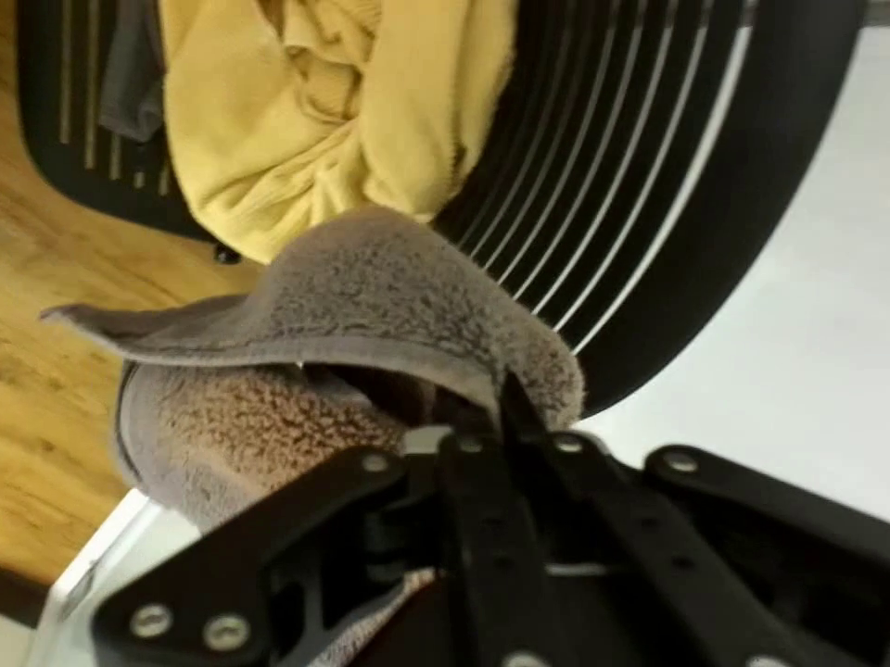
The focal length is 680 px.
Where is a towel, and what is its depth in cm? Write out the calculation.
Pixel: (333, 94)
Endpoints: (167, 131), (487, 131)
Size in the image = 487 - 167 = 320 px
Physical size ≈ 31.0 cm
Distance = focal length * physical size / size in the image = 680 * 31.0 / 320 = 65.9 cm
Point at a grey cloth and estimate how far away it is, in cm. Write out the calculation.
Pixel: (131, 86)
Endpoints: (105, 70), (162, 70)
Size in the image = 162 - 105 = 57 px
Physical size ≈ 5.6 cm
Distance = focal length * physical size / size in the image = 680 * 5.6 / 57 = 66.8 cm
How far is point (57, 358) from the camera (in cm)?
133.8
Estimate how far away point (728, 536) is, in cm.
11.5
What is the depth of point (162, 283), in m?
1.30
